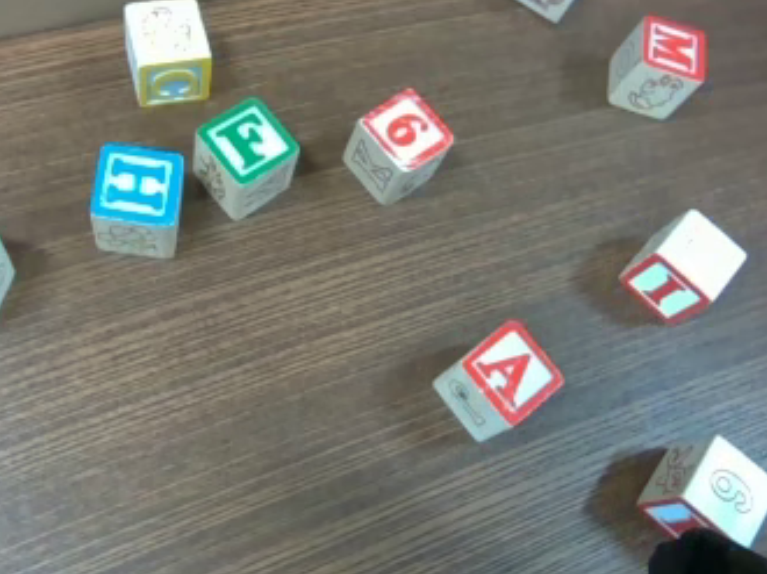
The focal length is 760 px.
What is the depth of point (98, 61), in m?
0.326
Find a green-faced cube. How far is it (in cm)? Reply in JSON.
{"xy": [245, 159], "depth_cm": 28.5}
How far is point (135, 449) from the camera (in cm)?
27.0
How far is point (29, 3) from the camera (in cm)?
31.3
